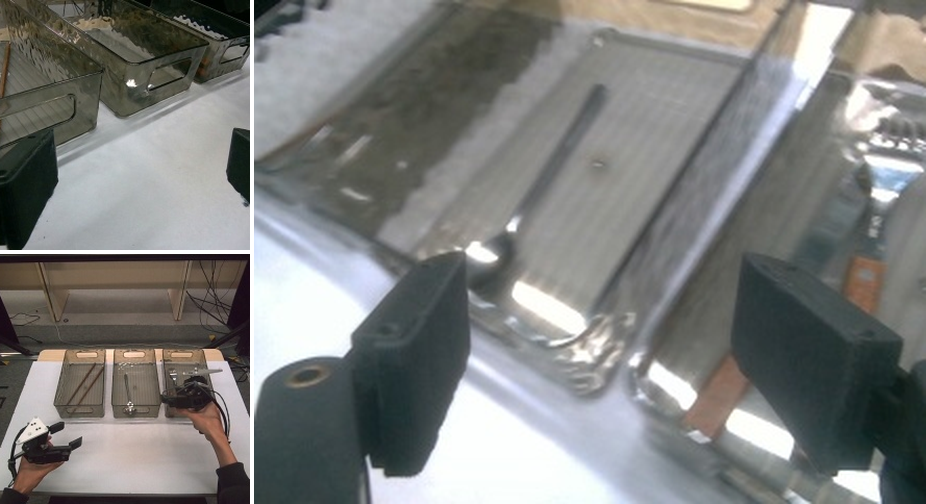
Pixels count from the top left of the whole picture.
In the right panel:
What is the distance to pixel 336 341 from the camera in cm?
25.2

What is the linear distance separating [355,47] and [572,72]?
0.198 metres

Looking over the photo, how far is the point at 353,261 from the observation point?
0.282 m

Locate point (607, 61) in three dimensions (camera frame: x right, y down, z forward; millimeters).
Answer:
(13, -143, 343)

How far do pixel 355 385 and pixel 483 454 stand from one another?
0.164 meters

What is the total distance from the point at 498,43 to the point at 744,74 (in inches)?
9.55

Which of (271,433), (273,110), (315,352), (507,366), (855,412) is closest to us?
(271,433)

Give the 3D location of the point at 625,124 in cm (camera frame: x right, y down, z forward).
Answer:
(2.3, -8.5, 30.6)

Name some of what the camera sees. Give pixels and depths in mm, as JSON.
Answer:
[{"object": "spoon", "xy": [553, 175], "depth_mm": 291}, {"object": "fork", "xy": [881, 159], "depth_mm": 262}]

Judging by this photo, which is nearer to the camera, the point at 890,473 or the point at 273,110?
the point at 890,473

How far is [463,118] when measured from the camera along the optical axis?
12.97 inches

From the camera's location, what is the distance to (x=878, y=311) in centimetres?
21.6

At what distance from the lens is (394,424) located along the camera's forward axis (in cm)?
6.5

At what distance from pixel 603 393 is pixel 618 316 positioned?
0.175ft

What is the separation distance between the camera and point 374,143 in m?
0.334

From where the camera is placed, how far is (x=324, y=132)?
35.1 centimetres

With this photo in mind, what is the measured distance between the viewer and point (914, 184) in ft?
0.822

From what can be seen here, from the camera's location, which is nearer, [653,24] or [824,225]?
[824,225]
